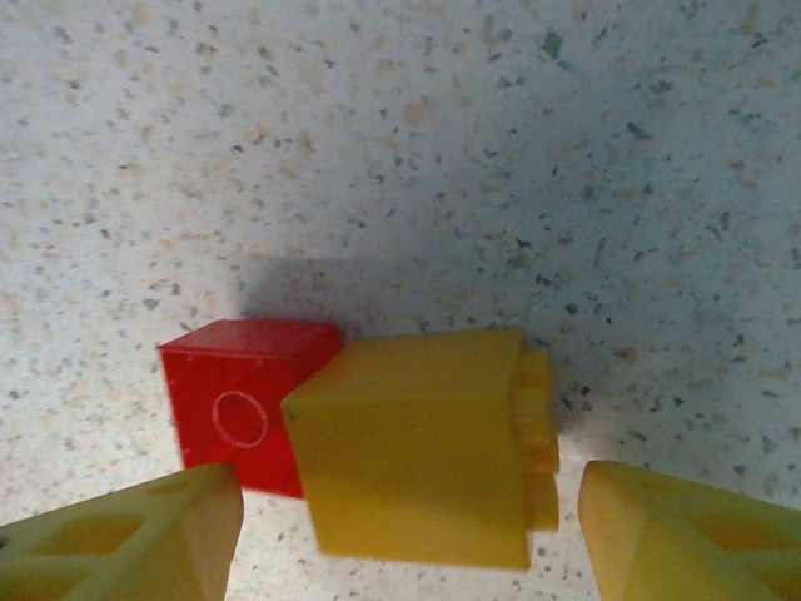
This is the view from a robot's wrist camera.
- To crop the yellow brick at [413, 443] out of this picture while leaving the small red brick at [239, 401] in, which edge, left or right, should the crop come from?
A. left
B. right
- B
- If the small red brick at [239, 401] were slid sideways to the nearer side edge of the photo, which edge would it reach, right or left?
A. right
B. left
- B
